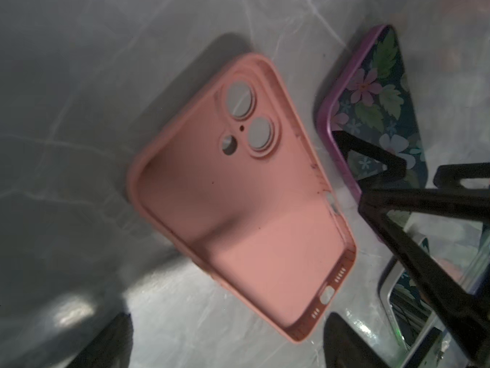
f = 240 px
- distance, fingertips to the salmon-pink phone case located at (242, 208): 4.8 cm.
